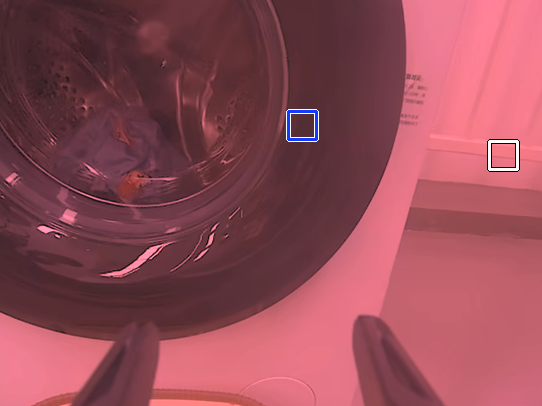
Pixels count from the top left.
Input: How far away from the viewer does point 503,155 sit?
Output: Close to 1.453 metres.
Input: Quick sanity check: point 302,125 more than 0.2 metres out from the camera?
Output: yes
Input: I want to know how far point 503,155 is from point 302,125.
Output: Close to 1.222 metres.
